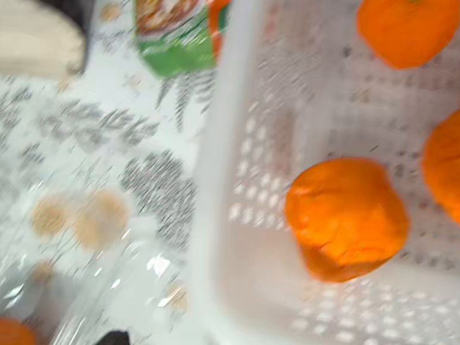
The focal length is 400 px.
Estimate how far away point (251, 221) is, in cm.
21.0
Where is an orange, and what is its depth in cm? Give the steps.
Position in the image: (347, 217)
Endpoints: (296, 237), (398, 195)
Size in the image = sqrt((398 - 296)^2 + (237 - 195)^2) = 110 px
True size: about 5.9 cm
Depth = focal length * true size / size in the image = 400 * 5.9 / 110 = 21.5 cm
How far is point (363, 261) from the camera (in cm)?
20.7
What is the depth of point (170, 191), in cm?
29.7
